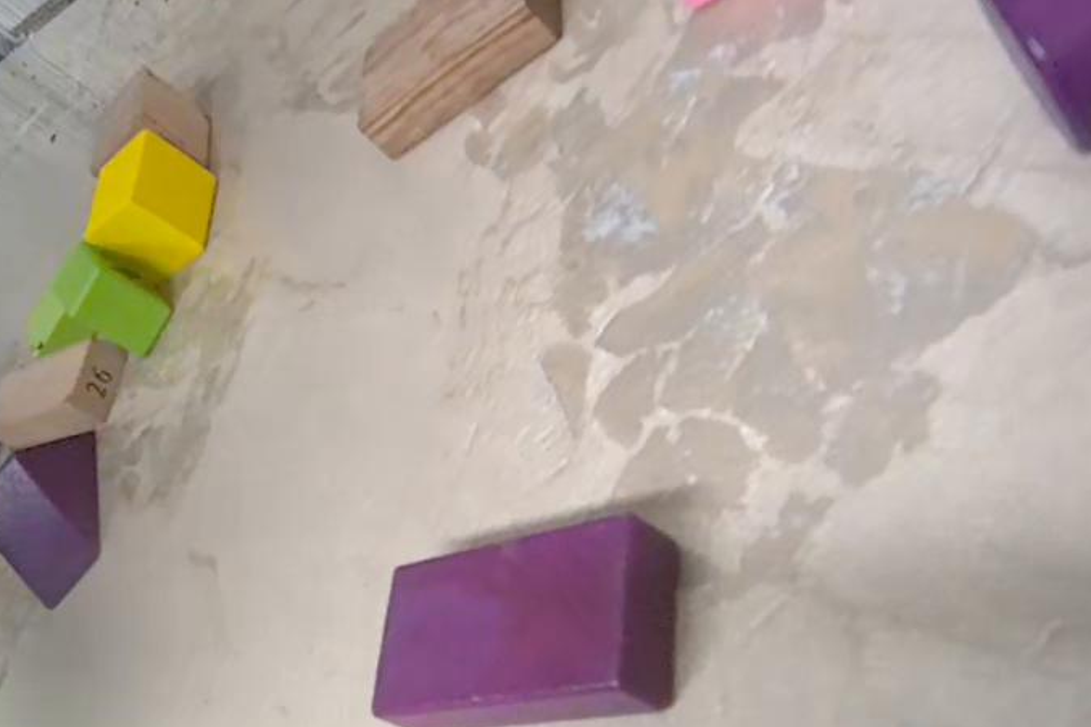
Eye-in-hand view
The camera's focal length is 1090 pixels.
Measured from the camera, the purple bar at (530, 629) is 7 inches away.
